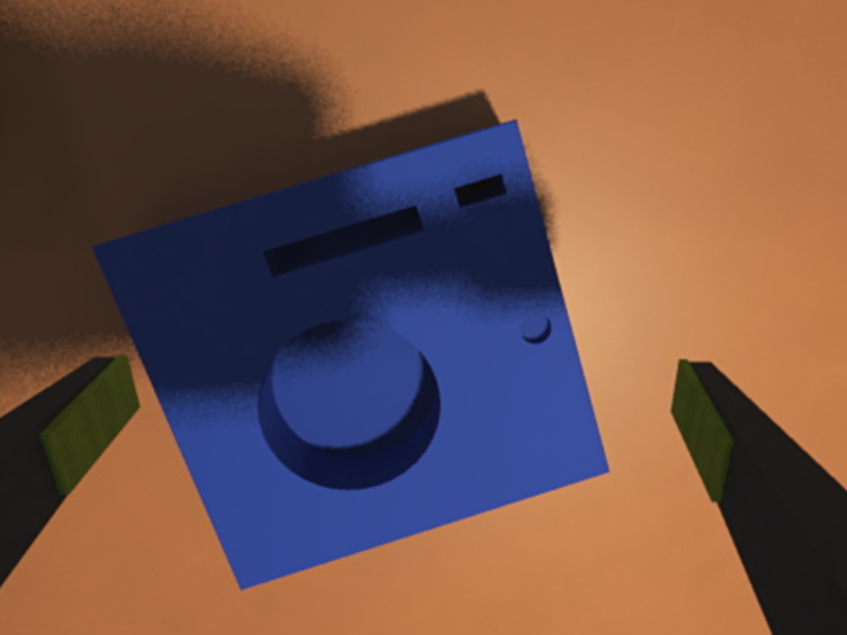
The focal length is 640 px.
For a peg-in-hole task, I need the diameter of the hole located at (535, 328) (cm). 0.9
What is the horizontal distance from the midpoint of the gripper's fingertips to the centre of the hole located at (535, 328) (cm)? 3.6
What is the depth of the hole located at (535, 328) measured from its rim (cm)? 0.3
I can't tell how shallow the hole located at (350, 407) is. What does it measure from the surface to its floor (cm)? 2.0
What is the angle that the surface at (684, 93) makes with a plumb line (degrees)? 90
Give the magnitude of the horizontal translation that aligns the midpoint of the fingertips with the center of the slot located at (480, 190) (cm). 4.0
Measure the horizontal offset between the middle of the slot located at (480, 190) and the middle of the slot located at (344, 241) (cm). 3.7
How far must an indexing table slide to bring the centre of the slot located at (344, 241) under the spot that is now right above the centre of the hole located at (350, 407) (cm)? 4.5
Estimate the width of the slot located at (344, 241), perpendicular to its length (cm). 0.7
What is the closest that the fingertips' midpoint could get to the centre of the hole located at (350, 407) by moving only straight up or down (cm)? 2.7
